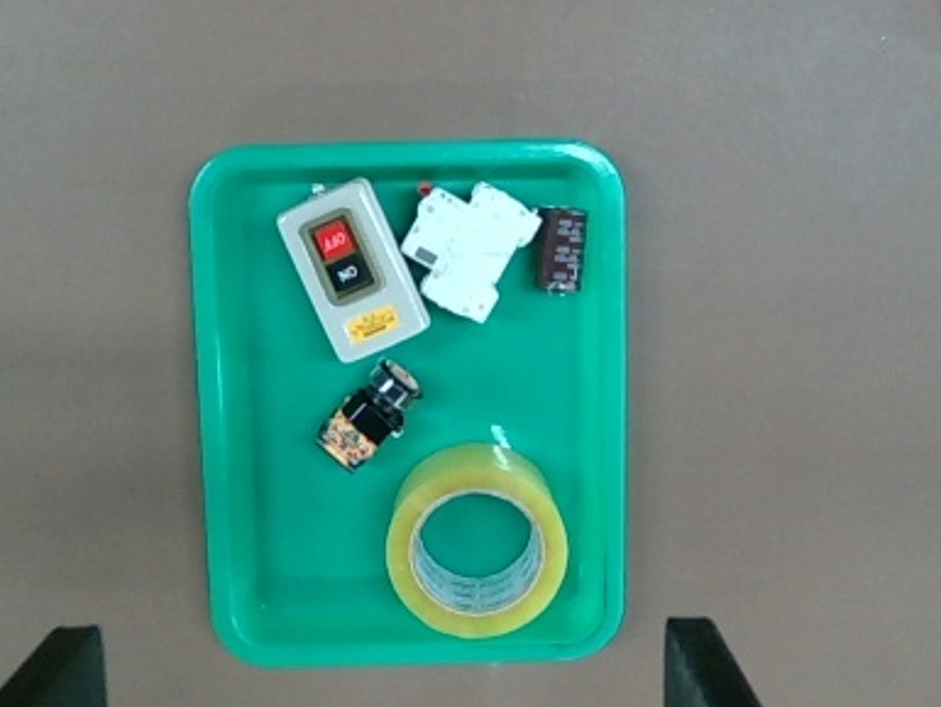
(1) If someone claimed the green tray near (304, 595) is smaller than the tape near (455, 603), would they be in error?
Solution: Yes
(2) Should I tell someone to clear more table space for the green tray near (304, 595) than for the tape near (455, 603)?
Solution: Yes
